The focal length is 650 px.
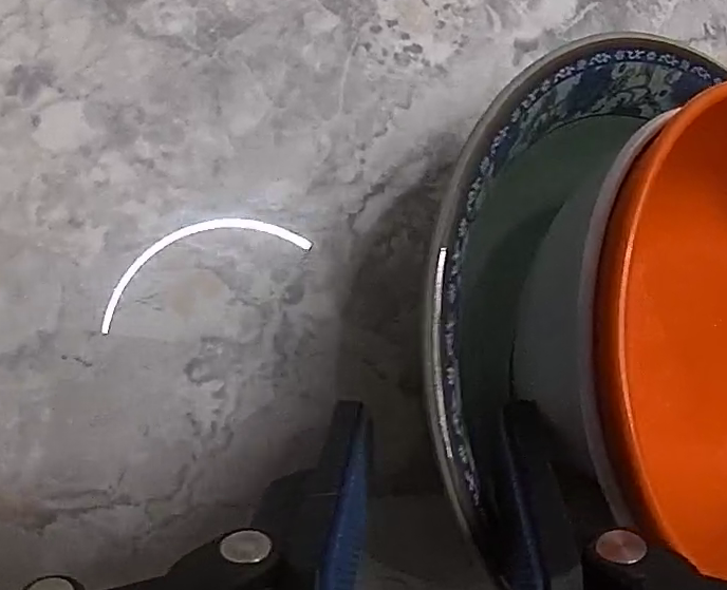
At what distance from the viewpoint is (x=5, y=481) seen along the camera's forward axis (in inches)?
4.68

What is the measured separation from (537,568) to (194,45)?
135 mm

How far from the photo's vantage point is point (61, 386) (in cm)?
12.7

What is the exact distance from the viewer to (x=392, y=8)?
169mm

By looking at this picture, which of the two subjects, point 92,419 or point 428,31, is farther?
point 428,31

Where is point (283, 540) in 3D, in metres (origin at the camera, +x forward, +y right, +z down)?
(0.084, -0.011, 0.034)

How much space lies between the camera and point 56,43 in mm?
134

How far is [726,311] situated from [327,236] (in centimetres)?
9.9

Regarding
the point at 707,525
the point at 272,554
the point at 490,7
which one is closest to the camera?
the point at 272,554

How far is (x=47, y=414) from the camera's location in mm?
125

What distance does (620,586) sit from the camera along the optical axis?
69 mm

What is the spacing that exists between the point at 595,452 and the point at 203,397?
3.26 inches

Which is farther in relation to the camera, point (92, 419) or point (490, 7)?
point (490, 7)

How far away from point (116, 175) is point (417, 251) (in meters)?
0.07

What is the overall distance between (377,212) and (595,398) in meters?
0.08

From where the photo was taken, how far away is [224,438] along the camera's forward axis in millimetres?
138

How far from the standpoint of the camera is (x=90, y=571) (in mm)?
122

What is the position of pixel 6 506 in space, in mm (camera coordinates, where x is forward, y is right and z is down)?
(118, -76, 45)

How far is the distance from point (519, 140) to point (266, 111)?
6.3 centimetres

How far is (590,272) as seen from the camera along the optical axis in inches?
3.83

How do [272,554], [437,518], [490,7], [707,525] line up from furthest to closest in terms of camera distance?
[490,7] → [437,518] → [707,525] → [272,554]

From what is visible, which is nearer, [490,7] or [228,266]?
[228,266]

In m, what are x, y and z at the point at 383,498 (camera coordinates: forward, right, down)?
(0.149, 0.004, 0.048)
